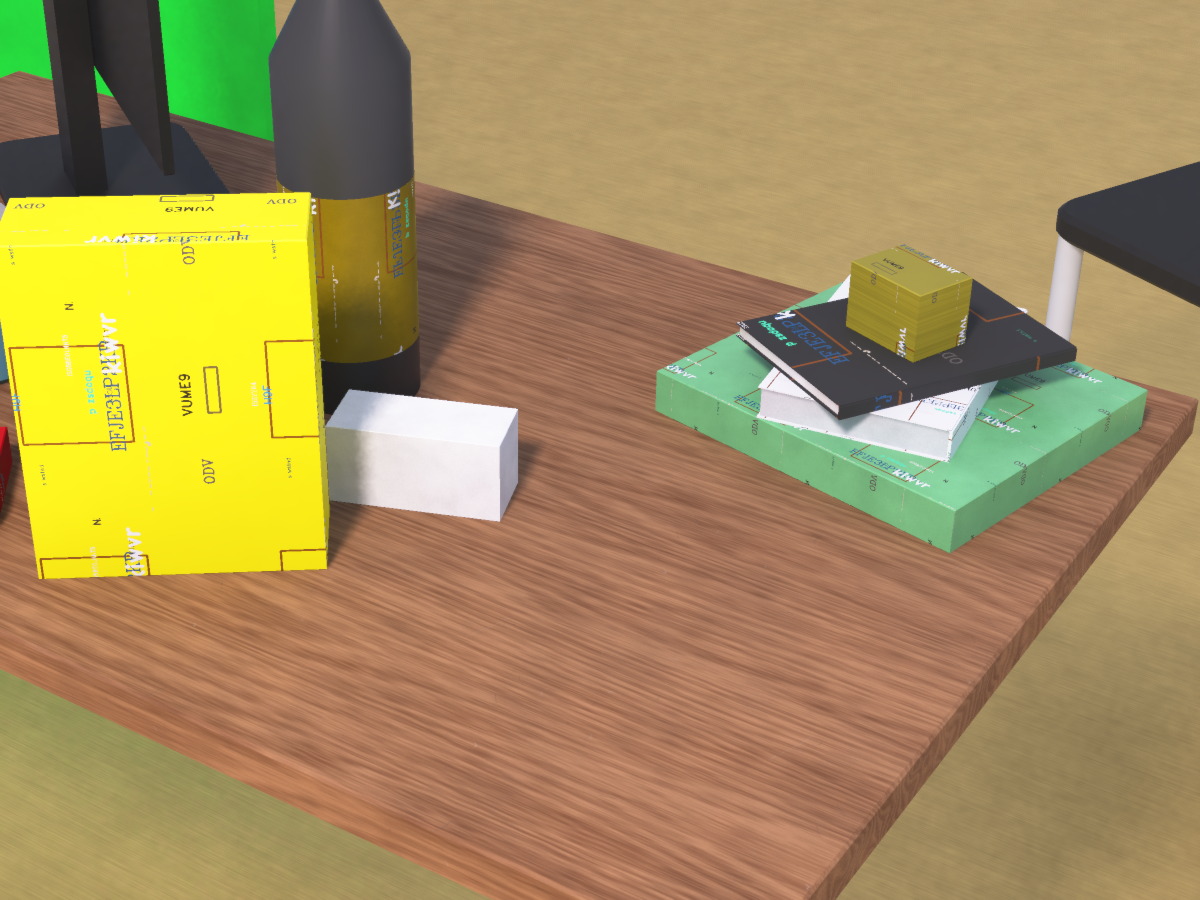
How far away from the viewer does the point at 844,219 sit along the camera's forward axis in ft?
10.440

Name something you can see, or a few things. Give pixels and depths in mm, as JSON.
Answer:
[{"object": "book", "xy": [888, 377], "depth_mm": 1259}]

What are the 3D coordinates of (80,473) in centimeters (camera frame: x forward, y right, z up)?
(112.8, -29.1, -1.3)

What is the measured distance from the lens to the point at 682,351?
142.1 centimetres

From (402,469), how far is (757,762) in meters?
0.312

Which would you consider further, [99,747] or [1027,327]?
[99,747]

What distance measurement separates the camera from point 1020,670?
2164mm

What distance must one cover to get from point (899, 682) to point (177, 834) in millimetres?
1026

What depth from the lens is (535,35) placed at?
12.833 ft

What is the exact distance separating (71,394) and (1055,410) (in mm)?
612

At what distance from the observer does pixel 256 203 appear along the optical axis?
1108mm

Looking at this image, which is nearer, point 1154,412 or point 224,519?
point 224,519

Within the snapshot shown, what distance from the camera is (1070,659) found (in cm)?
218.3

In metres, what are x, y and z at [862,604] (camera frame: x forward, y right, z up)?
(1.156, 0.151, -0.089)

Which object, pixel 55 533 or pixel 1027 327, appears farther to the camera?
pixel 1027 327

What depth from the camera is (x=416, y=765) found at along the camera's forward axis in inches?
40.35

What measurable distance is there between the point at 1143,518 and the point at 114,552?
1583 millimetres

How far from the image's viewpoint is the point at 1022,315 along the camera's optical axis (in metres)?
1.337
